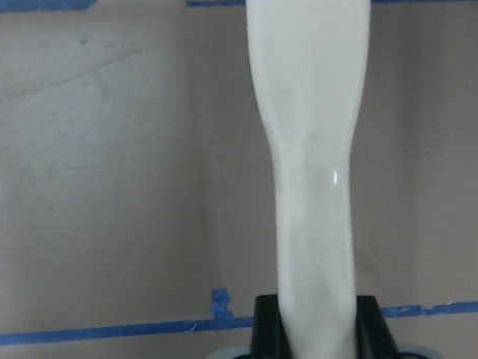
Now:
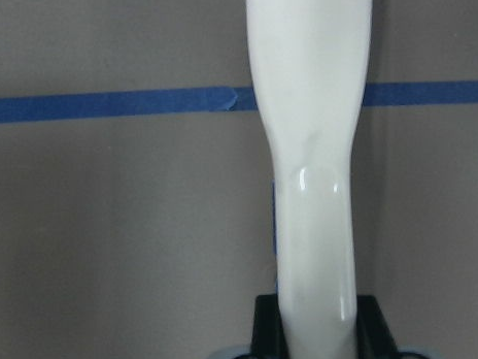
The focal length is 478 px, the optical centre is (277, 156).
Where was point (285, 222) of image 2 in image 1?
moved
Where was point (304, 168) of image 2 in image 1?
moved
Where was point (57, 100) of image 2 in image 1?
[96, 333]
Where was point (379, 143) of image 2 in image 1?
hidden
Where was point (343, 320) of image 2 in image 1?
moved
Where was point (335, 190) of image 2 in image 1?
moved
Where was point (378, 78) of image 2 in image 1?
hidden
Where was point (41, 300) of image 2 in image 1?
out of view
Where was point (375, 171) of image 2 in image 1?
out of view
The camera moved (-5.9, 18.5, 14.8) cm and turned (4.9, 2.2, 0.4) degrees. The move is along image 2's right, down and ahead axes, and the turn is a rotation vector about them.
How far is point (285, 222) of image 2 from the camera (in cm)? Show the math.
Same point in image 1: it moved, so can't triangulate
Estimated depth ≈ 14.1 cm
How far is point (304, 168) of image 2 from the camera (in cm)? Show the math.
Same point in image 1: it moved, so can't triangulate
Estimated depth ≈ 14.0 cm
